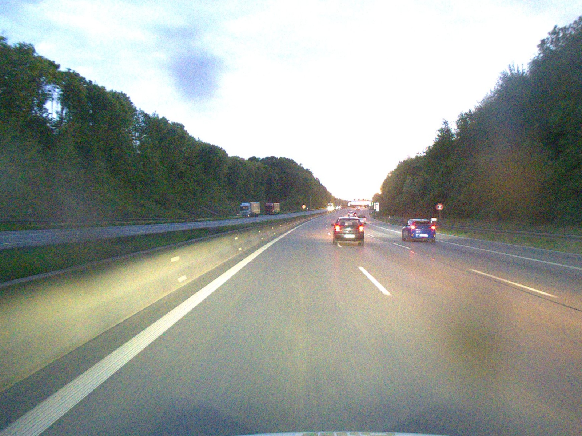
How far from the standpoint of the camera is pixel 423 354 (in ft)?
21.8

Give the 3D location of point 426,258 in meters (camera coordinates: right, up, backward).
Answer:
(5.14, -1.48, -22.13)

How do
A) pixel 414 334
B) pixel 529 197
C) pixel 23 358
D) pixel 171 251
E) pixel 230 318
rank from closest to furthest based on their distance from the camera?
1. pixel 23 358
2. pixel 414 334
3. pixel 230 318
4. pixel 171 251
5. pixel 529 197

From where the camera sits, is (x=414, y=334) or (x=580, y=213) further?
(x=580, y=213)

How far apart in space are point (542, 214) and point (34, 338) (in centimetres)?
5622

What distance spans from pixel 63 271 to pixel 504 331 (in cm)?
574

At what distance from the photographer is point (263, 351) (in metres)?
6.83

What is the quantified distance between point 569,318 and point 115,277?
7000mm

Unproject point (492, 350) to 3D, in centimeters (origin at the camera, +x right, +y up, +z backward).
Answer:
(236, -148, -679)

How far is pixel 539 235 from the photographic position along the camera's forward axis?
1339 inches

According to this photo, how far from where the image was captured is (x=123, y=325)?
322 inches

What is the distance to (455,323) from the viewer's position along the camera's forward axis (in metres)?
8.54

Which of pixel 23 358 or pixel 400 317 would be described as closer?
pixel 23 358

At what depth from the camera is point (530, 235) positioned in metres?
35.5

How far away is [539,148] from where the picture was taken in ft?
222

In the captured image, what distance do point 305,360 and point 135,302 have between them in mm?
3710

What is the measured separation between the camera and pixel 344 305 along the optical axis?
33.3 feet

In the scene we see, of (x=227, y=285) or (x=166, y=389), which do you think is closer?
(x=166, y=389)

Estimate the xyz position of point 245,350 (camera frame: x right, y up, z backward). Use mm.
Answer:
(-521, -1449, -6795)

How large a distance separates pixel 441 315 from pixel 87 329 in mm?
5319

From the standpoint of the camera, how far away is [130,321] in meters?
8.55

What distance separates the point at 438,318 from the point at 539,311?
2.08 meters

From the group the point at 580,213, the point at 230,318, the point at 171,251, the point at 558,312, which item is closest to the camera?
the point at 230,318
